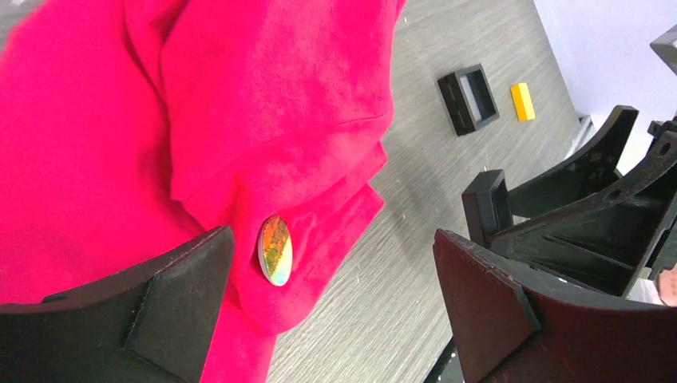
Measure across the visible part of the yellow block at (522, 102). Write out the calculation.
True size ≈ 5.5 cm
Opposite edges: (517, 83), (527, 121)
Size in pixels = sqrt((527 - 517)^2 + (121 - 83)^2) = 39 px
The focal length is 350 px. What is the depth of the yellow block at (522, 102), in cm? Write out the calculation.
Distance = focal length * true size / size in pixels = 350 * 5.5 / 39 = 49.4 cm
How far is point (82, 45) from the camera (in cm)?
15.8
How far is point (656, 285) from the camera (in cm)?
76.3
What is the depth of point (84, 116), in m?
0.157
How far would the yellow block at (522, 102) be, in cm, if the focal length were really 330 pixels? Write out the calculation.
Distance = focal length * true size / size in pixels = 330 * 5.5 / 39 = 46.5 cm
